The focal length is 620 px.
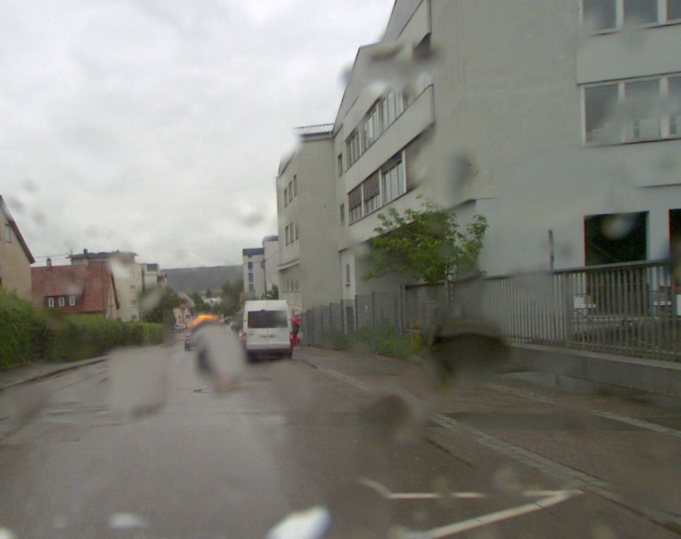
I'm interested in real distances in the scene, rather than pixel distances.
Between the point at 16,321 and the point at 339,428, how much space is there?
54.3 feet

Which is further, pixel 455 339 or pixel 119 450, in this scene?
pixel 455 339

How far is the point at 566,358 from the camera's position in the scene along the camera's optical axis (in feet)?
43.2

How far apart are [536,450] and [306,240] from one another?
1549 inches

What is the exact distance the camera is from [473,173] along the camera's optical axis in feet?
72.5

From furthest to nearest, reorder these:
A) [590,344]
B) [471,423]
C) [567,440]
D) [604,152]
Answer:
[604,152] → [590,344] → [471,423] → [567,440]

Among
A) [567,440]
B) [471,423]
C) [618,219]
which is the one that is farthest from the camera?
[618,219]

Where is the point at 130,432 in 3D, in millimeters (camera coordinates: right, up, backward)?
(-2842, -2167, -7776)

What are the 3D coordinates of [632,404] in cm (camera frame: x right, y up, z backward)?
(426, -210, -1090)

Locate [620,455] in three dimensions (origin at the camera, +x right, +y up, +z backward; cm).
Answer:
(267, -188, -705)

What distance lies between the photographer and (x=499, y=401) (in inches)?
434

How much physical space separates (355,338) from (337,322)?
1753 mm

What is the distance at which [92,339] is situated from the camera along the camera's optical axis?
33.0 metres

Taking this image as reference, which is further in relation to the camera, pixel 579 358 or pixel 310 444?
pixel 579 358

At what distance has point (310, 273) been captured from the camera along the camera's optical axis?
46.0m

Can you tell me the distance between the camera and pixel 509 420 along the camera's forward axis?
365 inches

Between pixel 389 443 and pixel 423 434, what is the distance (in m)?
0.74

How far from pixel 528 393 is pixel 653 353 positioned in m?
2.08

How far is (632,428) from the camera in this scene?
8753mm

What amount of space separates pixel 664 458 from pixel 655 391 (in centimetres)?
438

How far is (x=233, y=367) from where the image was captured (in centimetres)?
1931

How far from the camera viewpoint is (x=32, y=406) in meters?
11.0

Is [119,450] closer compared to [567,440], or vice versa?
[119,450]
